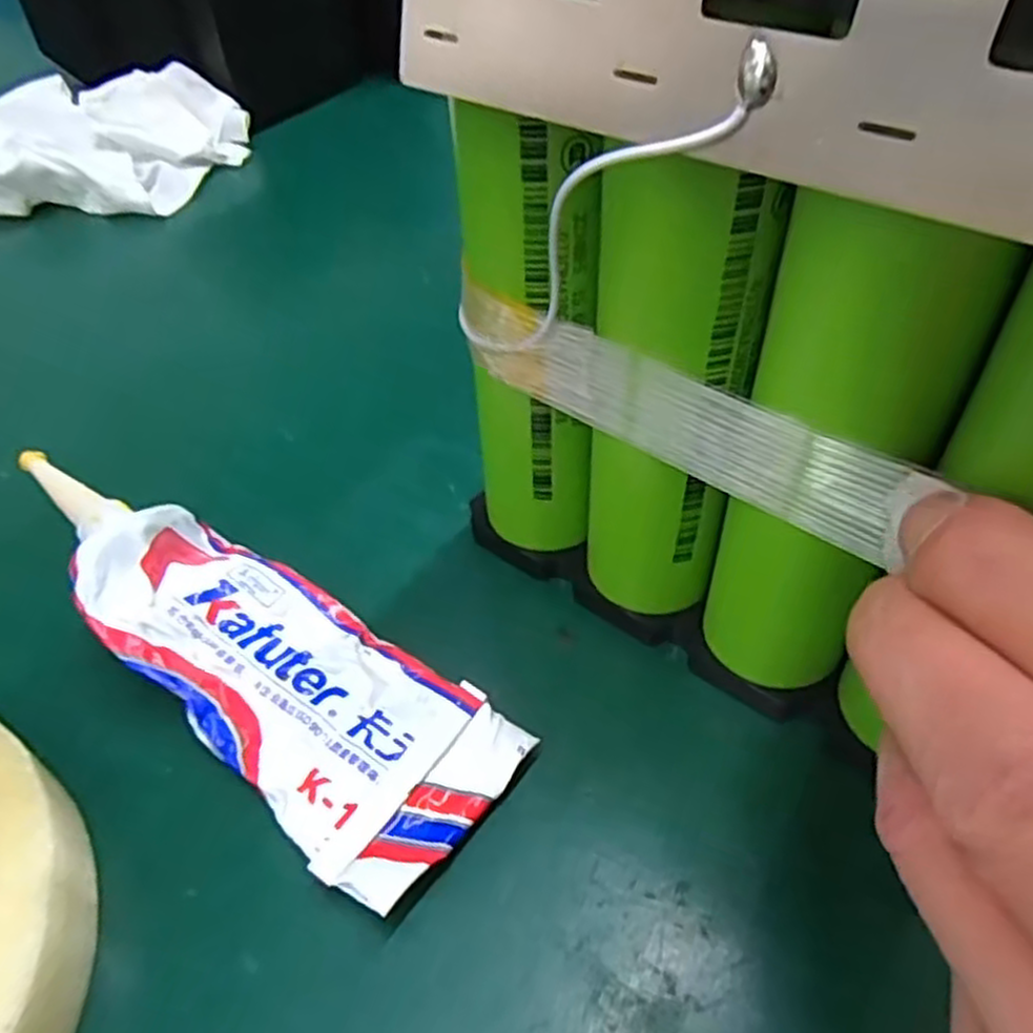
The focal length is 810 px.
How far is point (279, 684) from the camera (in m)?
0.177
